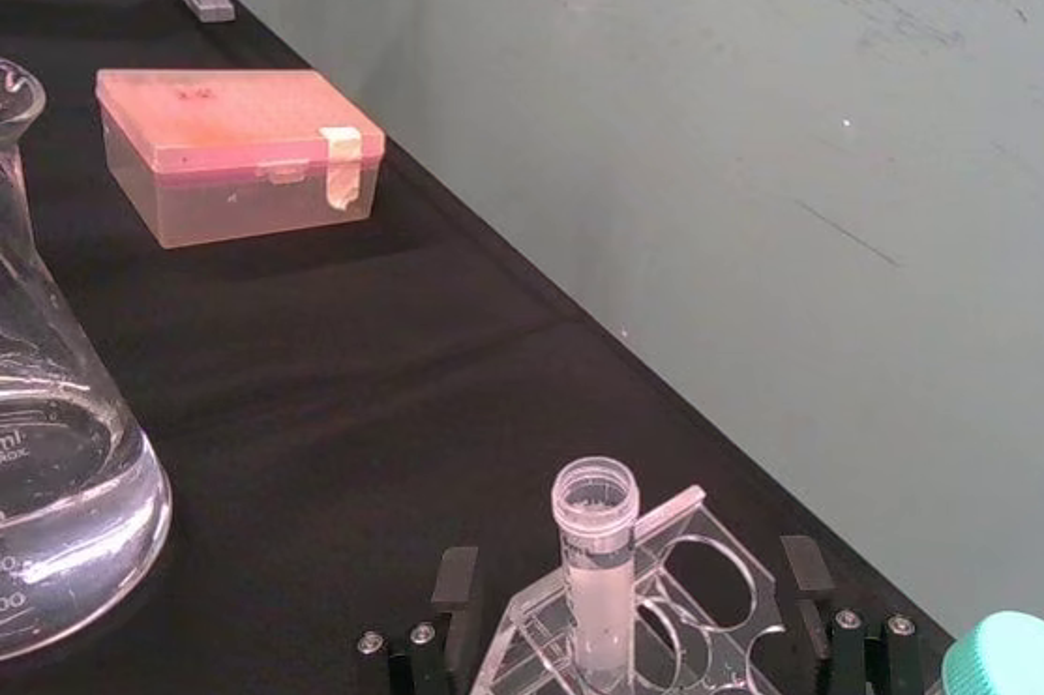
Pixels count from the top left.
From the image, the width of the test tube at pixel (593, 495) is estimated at 15 millimetres.
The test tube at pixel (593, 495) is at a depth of 165 millimetres.
